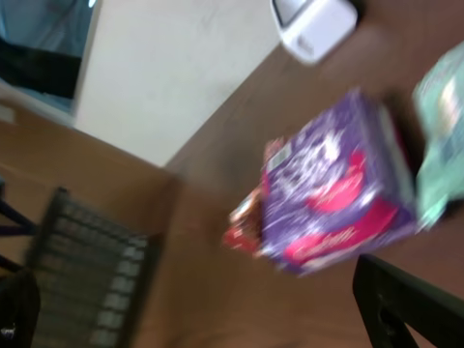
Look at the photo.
distance, fingertips to the pale teal soft pouch ... 21.3 cm.
closer to gripper tips (the purple foil snack packet, the white rounded barcode scanner) ... The purple foil snack packet.
